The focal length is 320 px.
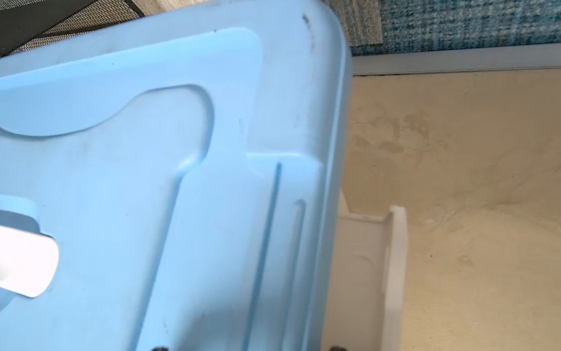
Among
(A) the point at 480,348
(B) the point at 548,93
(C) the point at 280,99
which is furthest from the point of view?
(B) the point at 548,93

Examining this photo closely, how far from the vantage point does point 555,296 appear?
204 mm

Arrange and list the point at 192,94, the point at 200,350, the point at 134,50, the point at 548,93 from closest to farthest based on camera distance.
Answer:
the point at 200,350, the point at 192,94, the point at 134,50, the point at 548,93

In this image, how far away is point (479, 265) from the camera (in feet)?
0.735

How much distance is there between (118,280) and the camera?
10.8 centimetres

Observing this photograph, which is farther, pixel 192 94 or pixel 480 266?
pixel 480 266

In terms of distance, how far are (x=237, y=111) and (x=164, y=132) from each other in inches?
1.29

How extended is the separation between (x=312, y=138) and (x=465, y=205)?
0.190 m

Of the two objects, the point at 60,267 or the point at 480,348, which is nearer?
the point at 60,267

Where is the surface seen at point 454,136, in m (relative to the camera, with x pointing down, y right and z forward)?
(-0.028, 0.133, 0.265)

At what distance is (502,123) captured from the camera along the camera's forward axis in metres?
0.255

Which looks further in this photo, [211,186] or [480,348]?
[480,348]

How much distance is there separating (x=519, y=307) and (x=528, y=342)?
0.018 m

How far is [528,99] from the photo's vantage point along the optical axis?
256 millimetres

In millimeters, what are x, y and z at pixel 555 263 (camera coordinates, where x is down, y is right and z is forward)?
(50, 165, 211)

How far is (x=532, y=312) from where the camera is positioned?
0.205 m

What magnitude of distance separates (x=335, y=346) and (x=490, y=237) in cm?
17.8

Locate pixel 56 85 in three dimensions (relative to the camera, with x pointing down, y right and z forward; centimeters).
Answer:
(-4.8, -12.9, 17.6)

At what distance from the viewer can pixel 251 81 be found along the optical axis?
11.9cm

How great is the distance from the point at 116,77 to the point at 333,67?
0.108 metres

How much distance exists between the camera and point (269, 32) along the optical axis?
119 millimetres

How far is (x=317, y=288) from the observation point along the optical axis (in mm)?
86

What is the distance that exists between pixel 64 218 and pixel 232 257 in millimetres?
88
